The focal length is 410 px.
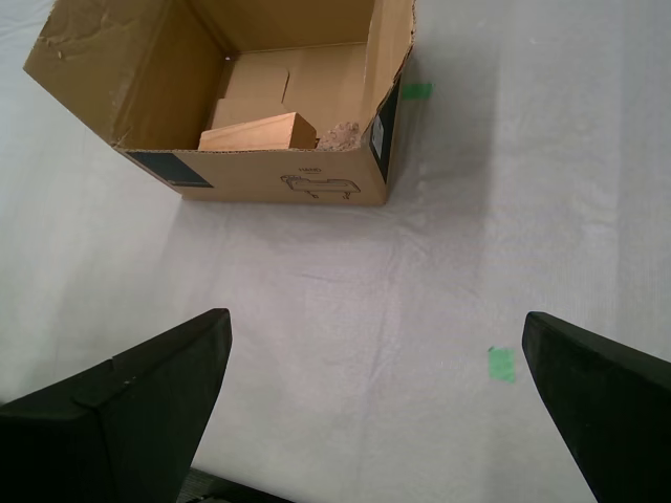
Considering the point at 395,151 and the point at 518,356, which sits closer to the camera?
the point at 518,356

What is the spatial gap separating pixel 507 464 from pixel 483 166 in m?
0.245

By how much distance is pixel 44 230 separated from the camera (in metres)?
0.503

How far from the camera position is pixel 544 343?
0.315 ft

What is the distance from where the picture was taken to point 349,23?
0.431 metres

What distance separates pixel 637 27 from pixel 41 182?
70.0 centimetres

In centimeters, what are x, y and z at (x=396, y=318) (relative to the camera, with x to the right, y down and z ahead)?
(4.6, 5.5, 34.7)

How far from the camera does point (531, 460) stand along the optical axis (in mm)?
288

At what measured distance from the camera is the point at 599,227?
325mm

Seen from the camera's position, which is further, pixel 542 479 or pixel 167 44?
pixel 167 44

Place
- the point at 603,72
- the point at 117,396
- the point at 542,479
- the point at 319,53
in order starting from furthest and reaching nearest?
the point at 319,53
the point at 603,72
the point at 542,479
the point at 117,396

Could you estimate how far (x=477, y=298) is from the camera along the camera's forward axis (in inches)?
13.15

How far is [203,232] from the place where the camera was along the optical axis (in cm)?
43.3

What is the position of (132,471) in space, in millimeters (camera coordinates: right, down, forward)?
(-34, 36, 66)

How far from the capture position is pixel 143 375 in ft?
0.224

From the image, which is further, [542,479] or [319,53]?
[319,53]

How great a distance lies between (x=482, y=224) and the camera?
1.156 ft

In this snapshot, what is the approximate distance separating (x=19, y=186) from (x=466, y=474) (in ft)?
2.087

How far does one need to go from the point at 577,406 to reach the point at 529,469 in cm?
25.0

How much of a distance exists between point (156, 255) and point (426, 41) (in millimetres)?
371

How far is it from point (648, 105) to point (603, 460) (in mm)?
379

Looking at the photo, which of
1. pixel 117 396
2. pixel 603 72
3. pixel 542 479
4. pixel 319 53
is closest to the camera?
pixel 117 396

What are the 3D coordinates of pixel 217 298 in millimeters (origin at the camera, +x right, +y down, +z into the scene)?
(-124, 45, 403)
